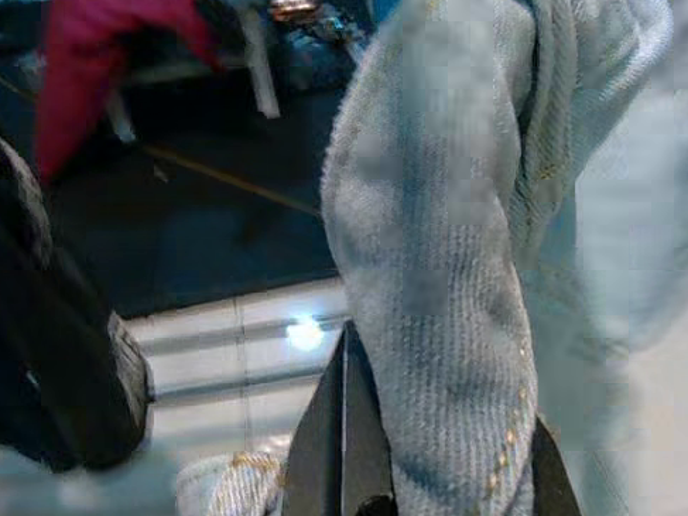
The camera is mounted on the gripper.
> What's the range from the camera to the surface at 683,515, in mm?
Approximately 837 millimetres.
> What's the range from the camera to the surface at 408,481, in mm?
Approximately 68 millimetres.
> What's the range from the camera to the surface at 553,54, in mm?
Approximately 99 millimetres.
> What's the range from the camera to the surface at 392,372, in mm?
Approximately 72 millimetres.
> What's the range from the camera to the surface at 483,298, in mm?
Approximately 70 millimetres.
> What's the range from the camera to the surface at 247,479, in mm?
Approximately 85 millimetres.
